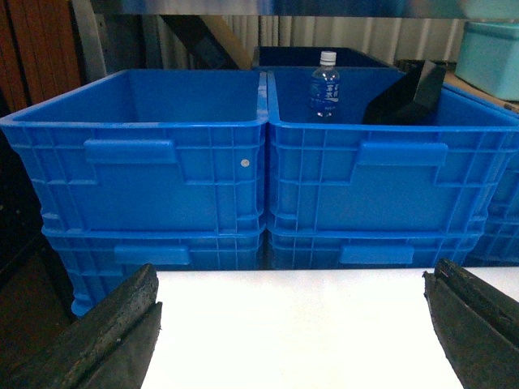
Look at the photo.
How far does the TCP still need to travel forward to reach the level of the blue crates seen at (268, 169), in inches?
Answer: About 13.0 in.
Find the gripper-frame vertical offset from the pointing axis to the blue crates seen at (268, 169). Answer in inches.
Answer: Down: 4.7 in.
